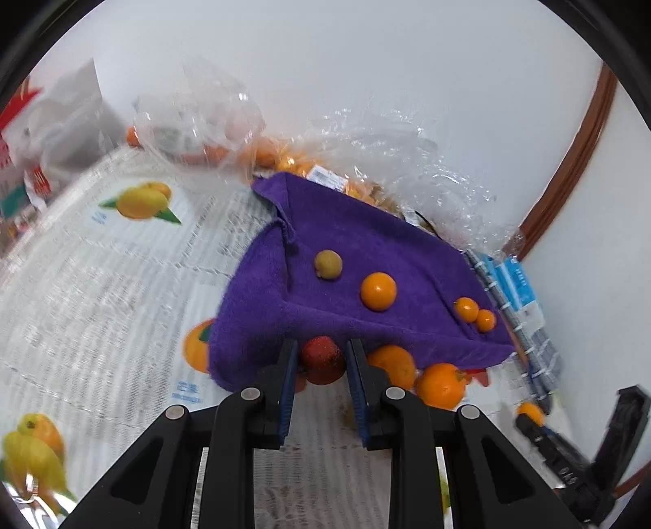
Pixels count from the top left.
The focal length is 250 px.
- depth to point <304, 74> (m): 0.313
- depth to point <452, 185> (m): 0.430
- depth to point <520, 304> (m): 0.357
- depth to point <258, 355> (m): 0.133
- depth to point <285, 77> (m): 0.314
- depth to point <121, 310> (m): 0.123
